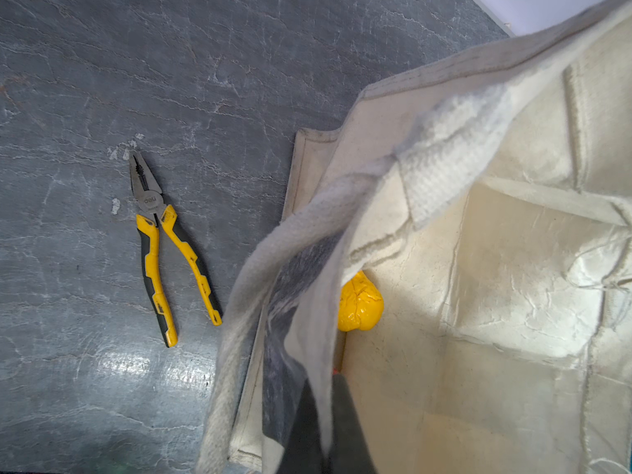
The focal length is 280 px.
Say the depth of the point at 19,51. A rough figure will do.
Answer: About 0.24 m.
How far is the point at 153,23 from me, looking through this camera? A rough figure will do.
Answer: About 0.28 m.
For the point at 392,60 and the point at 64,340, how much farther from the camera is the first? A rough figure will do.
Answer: About 0.14 m.
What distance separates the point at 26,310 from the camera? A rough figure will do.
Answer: About 0.24 m.
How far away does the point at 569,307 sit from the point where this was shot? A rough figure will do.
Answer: About 0.23 m.
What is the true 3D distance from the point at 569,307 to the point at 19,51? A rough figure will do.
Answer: About 0.52 m.
